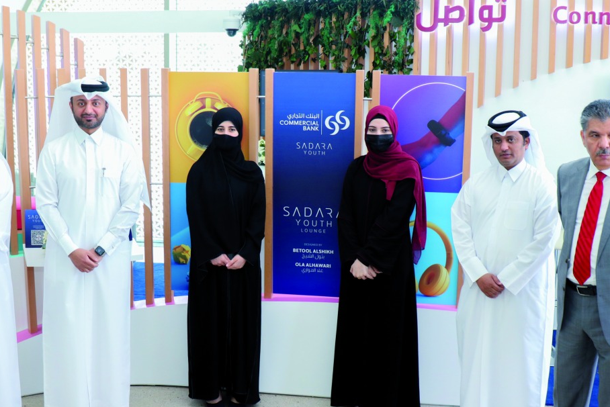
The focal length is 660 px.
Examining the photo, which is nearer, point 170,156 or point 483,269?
point 483,269

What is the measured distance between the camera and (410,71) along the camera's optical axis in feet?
22.8

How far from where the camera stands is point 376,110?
362cm

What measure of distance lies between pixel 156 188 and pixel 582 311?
7.71 meters

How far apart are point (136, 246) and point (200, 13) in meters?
3.01

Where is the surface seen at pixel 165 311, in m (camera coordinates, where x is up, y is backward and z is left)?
(-0.70, -4.18, 0.90)

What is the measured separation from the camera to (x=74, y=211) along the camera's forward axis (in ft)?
11.3

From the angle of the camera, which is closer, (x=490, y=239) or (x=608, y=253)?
(x=608, y=253)

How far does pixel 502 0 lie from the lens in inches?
261

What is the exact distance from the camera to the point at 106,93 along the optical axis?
11.5 feet

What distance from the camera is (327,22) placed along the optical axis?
7151 mm

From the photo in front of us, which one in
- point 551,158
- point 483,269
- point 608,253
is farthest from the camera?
point 551,158

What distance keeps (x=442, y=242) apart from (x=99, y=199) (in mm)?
2039

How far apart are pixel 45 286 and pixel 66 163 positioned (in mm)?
673

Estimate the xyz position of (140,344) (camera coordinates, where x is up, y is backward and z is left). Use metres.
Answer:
(-0.92, -4.20, 1.07)

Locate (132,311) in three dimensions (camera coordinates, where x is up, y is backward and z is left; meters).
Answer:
(-0.70, -4.17, 1.11)

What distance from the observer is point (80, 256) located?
11.0 feet

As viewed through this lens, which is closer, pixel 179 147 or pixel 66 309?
pixel 66 309

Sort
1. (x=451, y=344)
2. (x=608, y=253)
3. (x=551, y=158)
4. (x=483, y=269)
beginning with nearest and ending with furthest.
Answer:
(x=608, y=253) → (x=483, y=269) → (x=451, y=344) → (x=551, y=158)

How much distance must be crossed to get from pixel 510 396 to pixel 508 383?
0.22ft

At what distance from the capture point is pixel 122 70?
3957mm

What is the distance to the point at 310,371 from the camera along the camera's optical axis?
4128 millimetres

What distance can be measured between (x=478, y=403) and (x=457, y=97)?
1745mm
